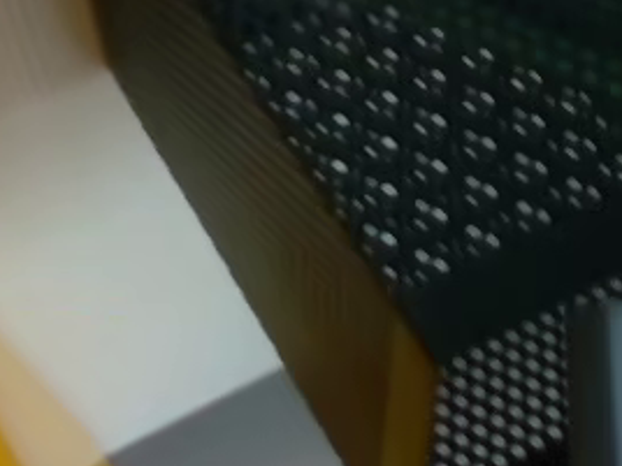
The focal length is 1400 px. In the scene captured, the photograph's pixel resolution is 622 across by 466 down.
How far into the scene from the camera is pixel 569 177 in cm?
15.6

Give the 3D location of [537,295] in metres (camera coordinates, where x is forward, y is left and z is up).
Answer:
(0.148, -0.024, -0.007)

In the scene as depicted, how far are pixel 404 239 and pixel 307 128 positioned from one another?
0.019 meters

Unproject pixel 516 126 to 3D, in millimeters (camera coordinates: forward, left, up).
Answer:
(160, -23, 12)

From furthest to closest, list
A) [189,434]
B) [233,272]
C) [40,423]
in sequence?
1. [189,434]
2. [40,423]
3. [233,272]

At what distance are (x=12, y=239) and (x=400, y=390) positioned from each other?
5.25 inches

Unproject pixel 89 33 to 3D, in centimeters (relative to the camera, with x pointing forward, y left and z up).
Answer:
(24.0, 3.8, 3.4)

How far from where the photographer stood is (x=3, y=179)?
10.22 inches

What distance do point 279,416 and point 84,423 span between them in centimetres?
8.0

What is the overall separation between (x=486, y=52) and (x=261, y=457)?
0.855 feet

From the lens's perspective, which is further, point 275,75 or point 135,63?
point 135,63

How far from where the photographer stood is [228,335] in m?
0.349

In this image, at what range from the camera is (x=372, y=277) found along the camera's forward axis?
154mm

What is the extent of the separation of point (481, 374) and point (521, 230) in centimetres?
7.0

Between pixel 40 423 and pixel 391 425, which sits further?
pixel 40 423

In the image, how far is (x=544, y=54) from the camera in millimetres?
165

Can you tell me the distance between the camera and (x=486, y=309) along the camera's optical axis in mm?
147

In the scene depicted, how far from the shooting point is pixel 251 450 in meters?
0.409

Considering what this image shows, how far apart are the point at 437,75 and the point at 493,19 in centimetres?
1.1

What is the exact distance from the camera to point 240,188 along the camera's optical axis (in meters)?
0.196

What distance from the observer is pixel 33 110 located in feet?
0.816

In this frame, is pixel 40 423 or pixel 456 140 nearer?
pixel 456 140

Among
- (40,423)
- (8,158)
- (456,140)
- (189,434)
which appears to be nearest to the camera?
(456,140)
